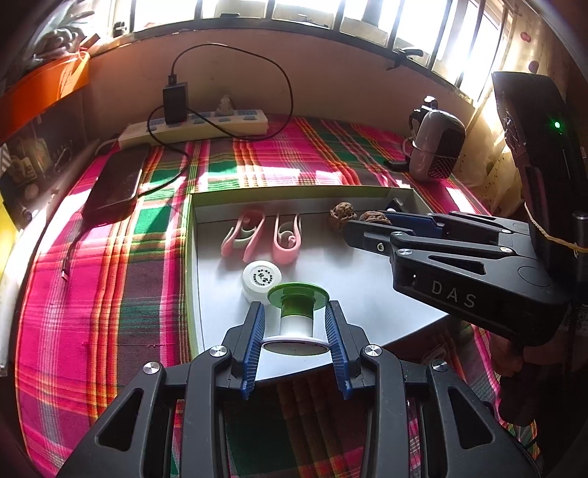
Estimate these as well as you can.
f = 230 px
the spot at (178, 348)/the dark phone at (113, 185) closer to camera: spot at (178, 348)
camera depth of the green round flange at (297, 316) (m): 0.106
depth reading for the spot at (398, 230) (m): 0.122
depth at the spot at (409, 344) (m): 0.153
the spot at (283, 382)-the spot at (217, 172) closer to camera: spot at (283, 382)
